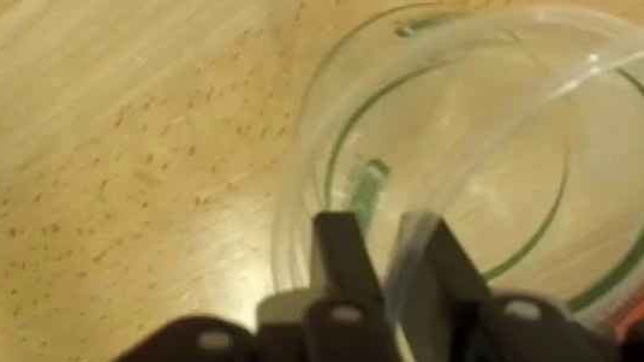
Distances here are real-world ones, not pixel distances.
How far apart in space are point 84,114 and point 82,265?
0.166ft

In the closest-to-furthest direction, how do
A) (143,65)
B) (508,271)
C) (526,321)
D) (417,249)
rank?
(526,321) < (417,249) < (143,65) < (508,271)

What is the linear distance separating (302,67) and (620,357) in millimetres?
158

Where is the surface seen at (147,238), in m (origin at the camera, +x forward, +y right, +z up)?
(0.277, -0.056, -0.018)

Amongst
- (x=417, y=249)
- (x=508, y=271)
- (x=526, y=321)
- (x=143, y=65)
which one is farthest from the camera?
(x=508, y=271)

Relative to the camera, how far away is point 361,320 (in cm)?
12.6

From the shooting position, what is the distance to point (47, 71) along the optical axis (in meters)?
0.253

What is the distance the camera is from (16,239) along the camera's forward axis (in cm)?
27.0

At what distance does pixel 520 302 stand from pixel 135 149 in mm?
159

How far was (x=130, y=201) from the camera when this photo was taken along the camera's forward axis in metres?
0.271

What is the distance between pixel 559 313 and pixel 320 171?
0.145 metres

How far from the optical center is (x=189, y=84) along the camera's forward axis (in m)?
0.260

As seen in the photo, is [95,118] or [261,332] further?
[95,118]

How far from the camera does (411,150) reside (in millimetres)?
273

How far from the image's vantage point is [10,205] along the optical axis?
10.46 inches

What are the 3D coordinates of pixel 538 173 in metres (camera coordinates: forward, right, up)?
(0.287, 0.068, 0.002)

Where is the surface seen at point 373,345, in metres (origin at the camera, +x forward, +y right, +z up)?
(0.118, 0.007, -0.022)

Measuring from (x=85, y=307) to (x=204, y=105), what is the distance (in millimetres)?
79

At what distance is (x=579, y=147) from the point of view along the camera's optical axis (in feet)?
0.936

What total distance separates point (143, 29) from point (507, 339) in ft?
0.534

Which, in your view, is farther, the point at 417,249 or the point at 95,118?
the point at 95,118

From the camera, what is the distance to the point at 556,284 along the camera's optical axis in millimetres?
306

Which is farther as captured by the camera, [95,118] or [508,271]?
[508,271]
